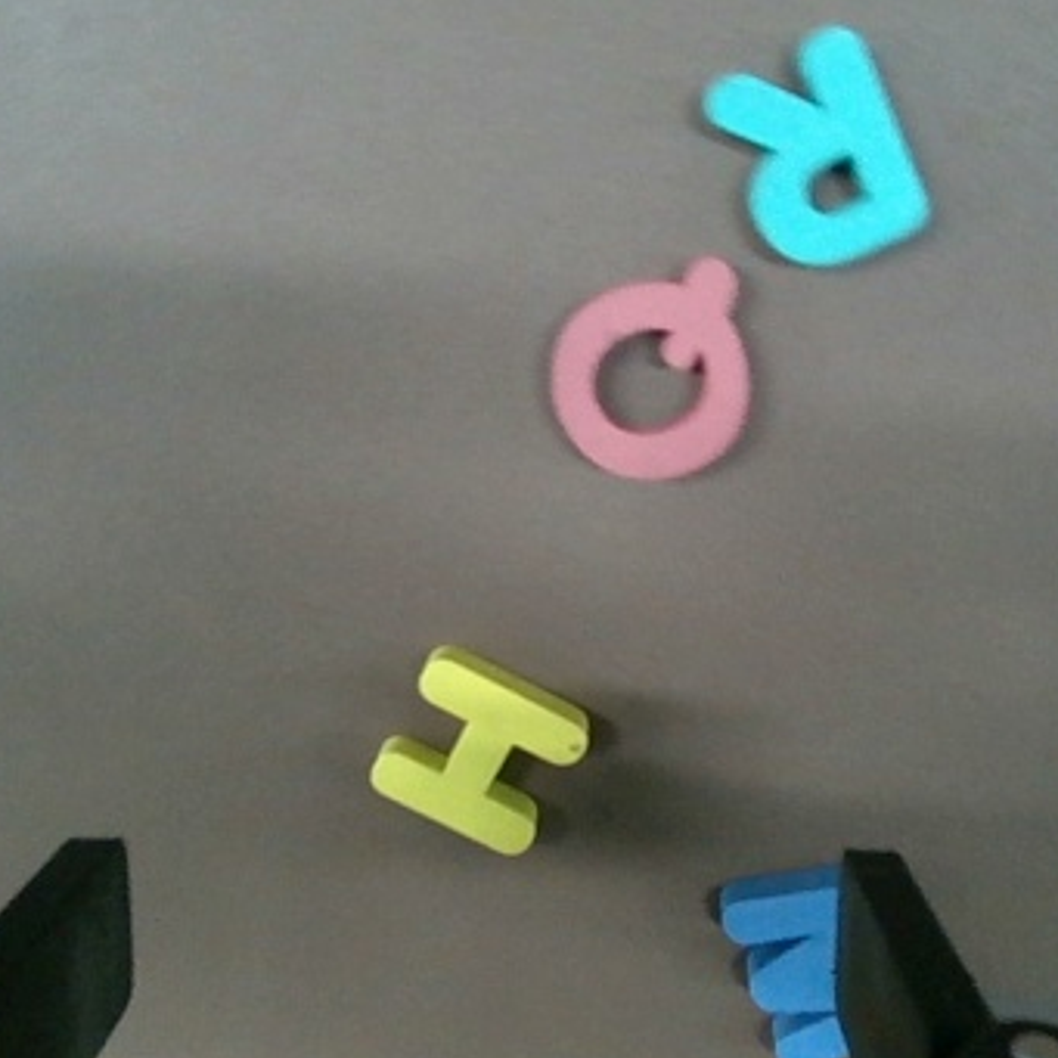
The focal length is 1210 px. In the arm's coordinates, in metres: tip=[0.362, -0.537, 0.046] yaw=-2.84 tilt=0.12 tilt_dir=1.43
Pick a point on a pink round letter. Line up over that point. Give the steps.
Pink round letter: at (687, 308)
Spot straight below the gripper: (517, 752)
Error right in the image ≈ 0.029 m
Error up in the image ≈ 0.078 m
Image right, in the arm's axes = (cos(yaw), sin(yaw)) = (cos(-2.84), sin(-2.84)) = (-0.955, -0.297)
Image up, in the arm's axes = (-sin(yaw), cos(yaw)) = (0.297, -0.955)
Move = error right × image right + error up × image up = 0.029 × (-0.955, -0.297) + 0.078 × (0.297, -0.955) = (-0.005, -0.083) m
Target = tip + move = (0.362, -0.537) + (-0.005, -0.083) = (0.357, -0.620) m
Distance to move = √((-0.005)² + (-0.083)²) = 0.083 m
Already lined up (within 0.02 m)? 0.083 ≥ 0.02, so no
